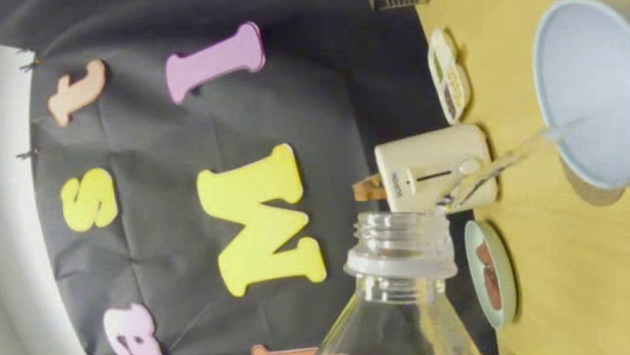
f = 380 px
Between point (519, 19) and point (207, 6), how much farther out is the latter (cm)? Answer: 59.6
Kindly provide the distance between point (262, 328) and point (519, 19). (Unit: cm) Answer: 93.3
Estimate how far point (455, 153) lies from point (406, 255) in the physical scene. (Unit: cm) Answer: 42.9
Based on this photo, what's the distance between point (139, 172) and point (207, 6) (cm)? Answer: 55.2
